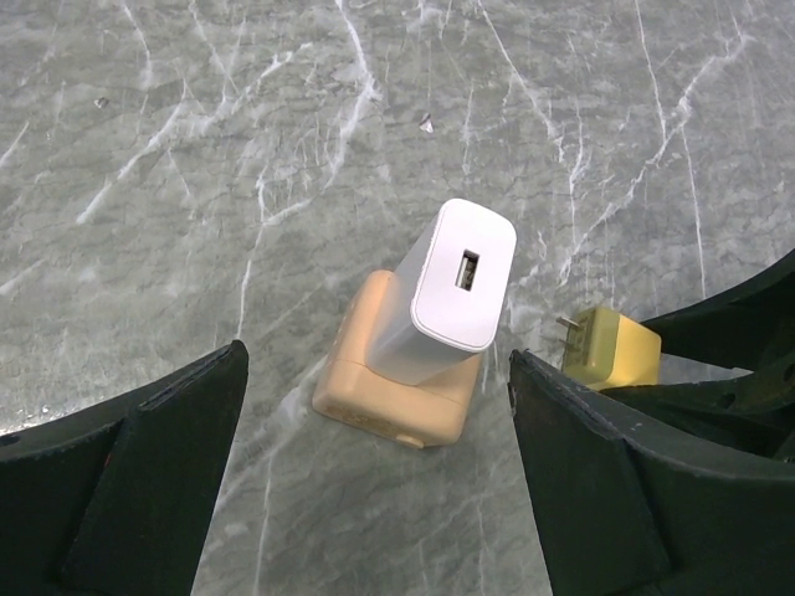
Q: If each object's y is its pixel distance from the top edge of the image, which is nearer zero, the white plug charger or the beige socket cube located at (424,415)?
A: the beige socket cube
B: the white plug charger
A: B
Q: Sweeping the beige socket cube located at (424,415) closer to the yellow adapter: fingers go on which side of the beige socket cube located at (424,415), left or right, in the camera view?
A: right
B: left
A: B
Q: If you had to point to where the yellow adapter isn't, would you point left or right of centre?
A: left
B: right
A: A
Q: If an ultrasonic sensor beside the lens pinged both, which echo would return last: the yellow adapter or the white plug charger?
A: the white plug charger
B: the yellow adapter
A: B
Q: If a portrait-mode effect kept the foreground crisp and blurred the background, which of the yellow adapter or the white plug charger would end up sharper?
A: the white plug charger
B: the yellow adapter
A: A
